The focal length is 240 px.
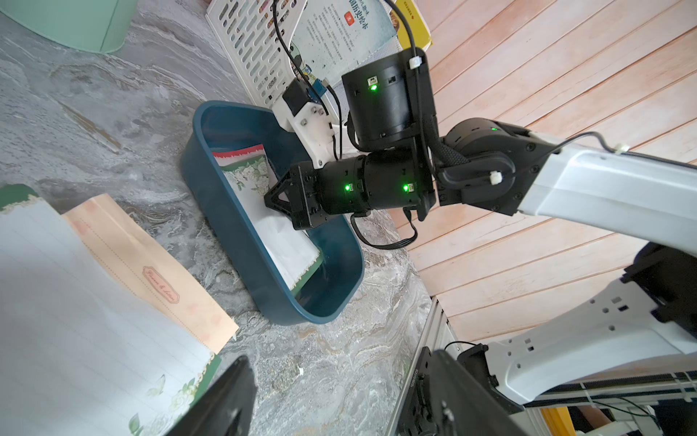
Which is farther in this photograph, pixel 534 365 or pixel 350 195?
pixel 534 365

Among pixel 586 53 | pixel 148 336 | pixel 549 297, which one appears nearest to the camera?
pixel 148 336

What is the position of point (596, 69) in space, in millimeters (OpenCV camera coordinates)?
(516, -292, 494)

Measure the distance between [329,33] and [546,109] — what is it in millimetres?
500

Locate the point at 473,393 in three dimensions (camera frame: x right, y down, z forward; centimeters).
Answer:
(3.8, 4.6, 7.0)

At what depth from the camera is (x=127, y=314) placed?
0.16 m

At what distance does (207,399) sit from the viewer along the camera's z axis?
0.07m

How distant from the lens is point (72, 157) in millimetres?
192

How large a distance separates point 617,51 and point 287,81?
0.64 metres

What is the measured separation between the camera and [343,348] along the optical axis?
337 mm

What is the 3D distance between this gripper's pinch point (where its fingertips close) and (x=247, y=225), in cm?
15.4

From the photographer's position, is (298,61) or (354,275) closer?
(354,275)

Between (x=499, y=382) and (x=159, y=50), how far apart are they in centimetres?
60.6

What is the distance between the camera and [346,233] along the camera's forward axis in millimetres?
354

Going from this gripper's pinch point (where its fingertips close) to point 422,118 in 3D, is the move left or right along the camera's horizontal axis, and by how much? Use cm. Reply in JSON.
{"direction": "right", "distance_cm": 6.2}

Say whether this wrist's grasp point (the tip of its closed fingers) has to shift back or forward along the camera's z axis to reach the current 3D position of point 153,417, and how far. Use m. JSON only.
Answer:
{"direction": "forward", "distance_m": 0.060}

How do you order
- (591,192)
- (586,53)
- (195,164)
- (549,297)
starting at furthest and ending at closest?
(549,297) → (586,53) → (195,164) → (591,192)

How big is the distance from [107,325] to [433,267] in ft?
2.24

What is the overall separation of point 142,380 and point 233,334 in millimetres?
79

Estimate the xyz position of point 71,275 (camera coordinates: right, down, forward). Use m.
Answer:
(-0.162, 0.029, 0.145)

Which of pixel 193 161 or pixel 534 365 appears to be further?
pixel 534 365

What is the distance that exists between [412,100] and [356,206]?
0.336 ft

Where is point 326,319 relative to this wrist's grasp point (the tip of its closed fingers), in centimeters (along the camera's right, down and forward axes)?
(-1.6, 4.0, 14.8)

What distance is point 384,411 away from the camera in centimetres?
34.9

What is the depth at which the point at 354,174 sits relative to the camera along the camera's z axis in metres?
0.24

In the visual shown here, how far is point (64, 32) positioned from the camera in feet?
0.69

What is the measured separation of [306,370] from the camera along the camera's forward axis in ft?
0.91
